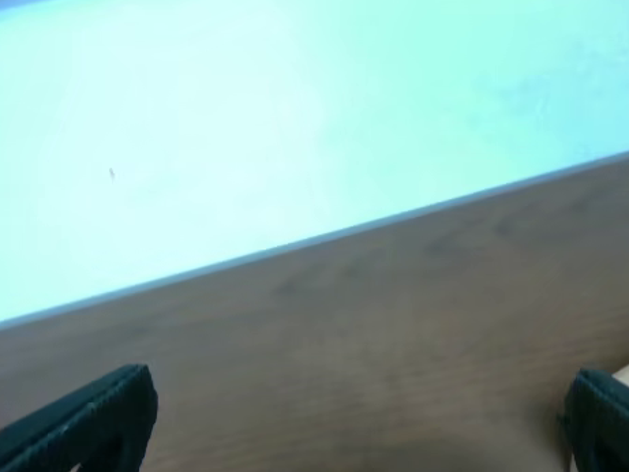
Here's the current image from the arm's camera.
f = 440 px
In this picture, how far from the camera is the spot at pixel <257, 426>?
About 41.0 centimetres from the camera.

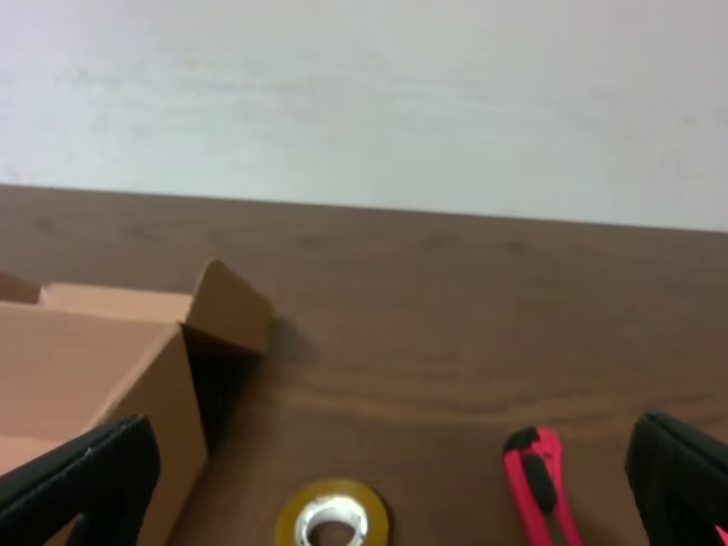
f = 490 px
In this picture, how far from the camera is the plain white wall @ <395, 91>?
About 54.8 centimetres from the camera.

